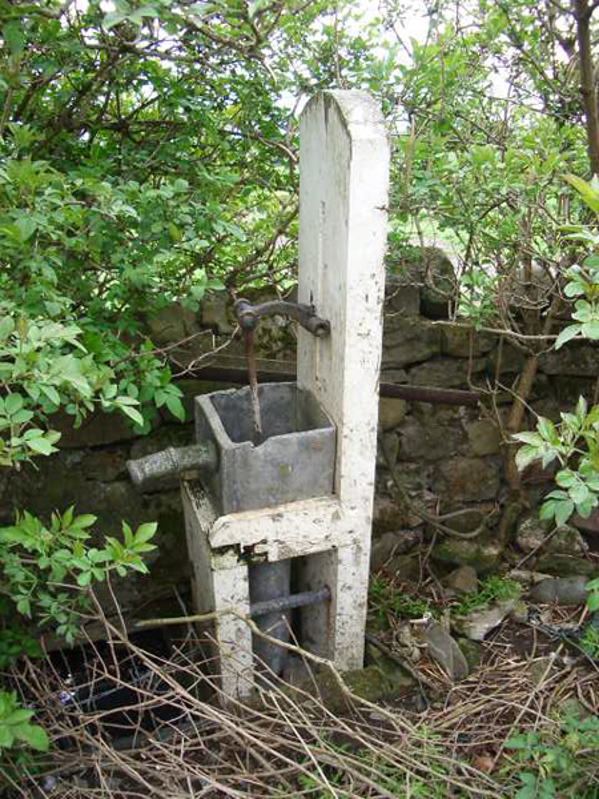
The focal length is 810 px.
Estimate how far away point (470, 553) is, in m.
2.625
